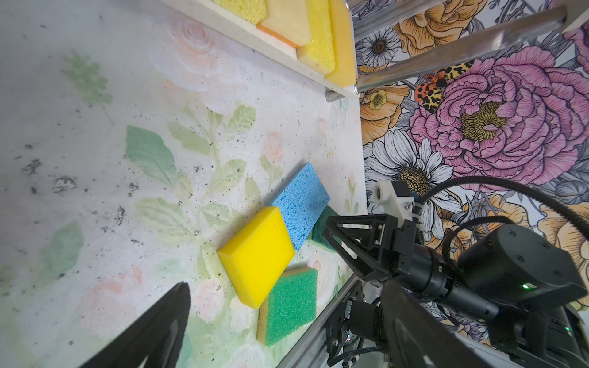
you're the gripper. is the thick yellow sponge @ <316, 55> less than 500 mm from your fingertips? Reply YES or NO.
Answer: YES.
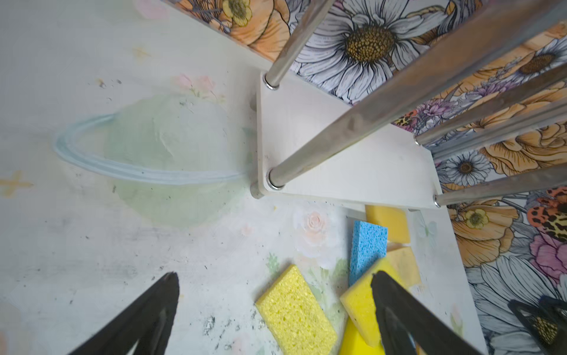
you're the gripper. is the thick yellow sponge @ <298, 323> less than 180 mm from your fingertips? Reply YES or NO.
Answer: NO.
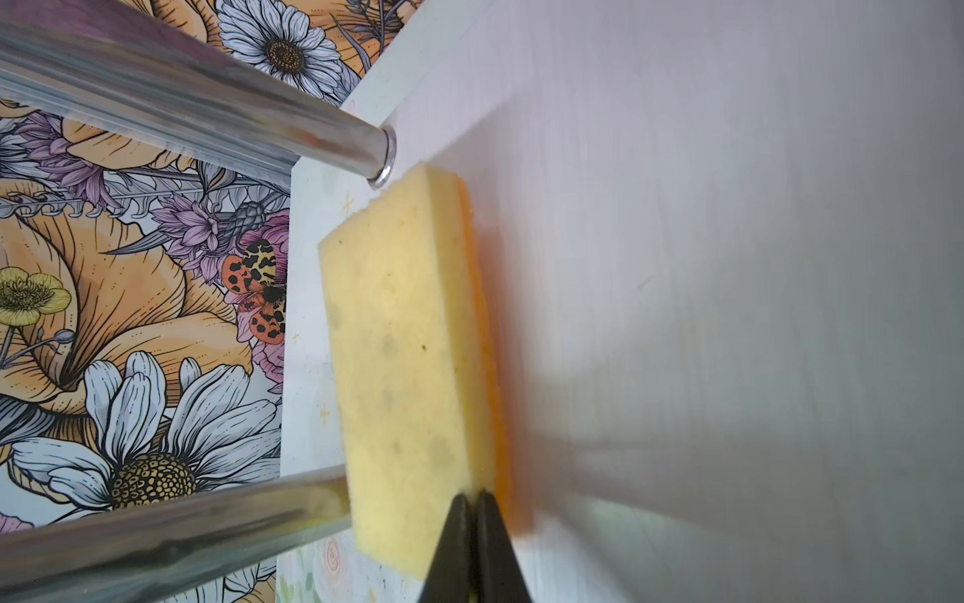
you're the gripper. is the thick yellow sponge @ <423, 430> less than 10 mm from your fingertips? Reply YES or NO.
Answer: NO.
